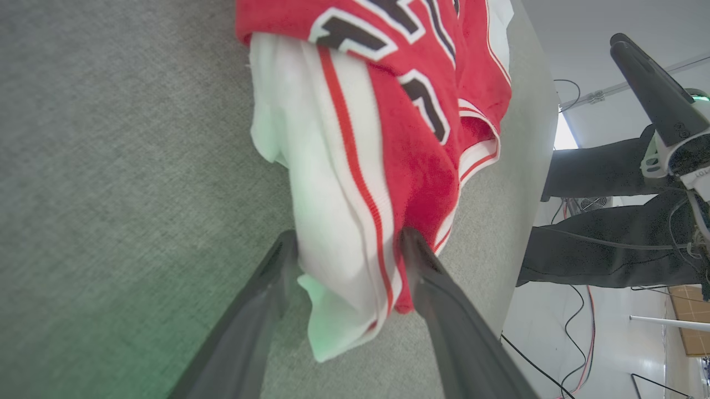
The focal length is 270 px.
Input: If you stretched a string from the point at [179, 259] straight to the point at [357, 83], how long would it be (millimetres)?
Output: 90 millimetres
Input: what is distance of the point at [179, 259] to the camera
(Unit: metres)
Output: 0.100 metres
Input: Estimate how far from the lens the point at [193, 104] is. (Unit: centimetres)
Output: 11.2 centimetres
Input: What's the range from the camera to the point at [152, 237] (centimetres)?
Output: 9.6 centimetres
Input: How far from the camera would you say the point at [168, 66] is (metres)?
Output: 0.108 metres
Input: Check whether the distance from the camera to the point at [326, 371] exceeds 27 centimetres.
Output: no
